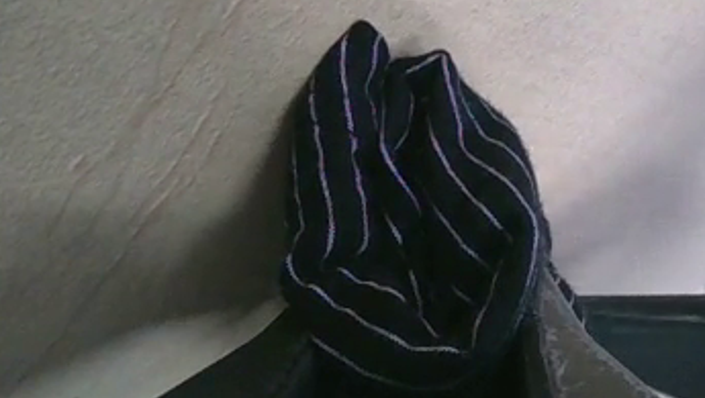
**Question:** In three-dimensional space, how far apart are the striped underwear @ (413, 213) and pixel (364, 7)?
[A] 1.8cm
[B] 3.3cm
**Answer:** B

**Question:** What's the camera's distance to the striped underwear @ (413, 213)?
[A] 13.7cm
[B] 6.9cm
[C] 3.4cm
**Answer:** A

**Question:** pixel (489, 117) vs pixel (113, 170), which is further away
[A] pixel (113, 170)
[B] pixel (489, 117)
**Answer:** B

**Question:** How far is it from pixel (489, 117) over to pixel (601, 264)?
[A] 11.6cm
[B] 23.4cm
[C] 5.7cm
**Answer:** A

**Question:** how far away is pixel (493, 282) from the camera in this shot
[A] 5.0cm
[B] 20.6cm
[C] 12.9cm
[D] 8.0cm
**Answer:** C

**Question:** Distance of pixel (364, 7) from the lens?
[A] 6.0cm
[B] 9.0cm
[C] 20.0cm
[D] 13.4cm
**Answer:** D

